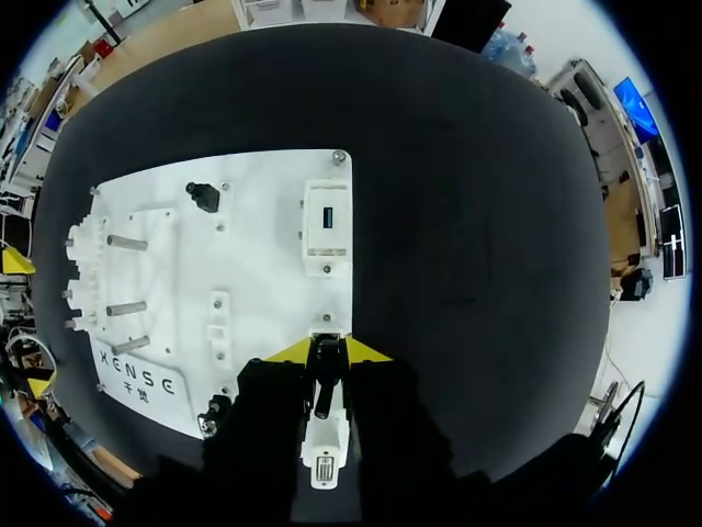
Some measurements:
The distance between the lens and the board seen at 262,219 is 153 millimetres.
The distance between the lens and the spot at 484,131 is 172 millimetres.
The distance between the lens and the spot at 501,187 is 168 millimetres.
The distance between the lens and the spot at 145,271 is 143 millimetres.
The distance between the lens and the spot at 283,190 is 155 millimetres.
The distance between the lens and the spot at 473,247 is 163 millimetres.
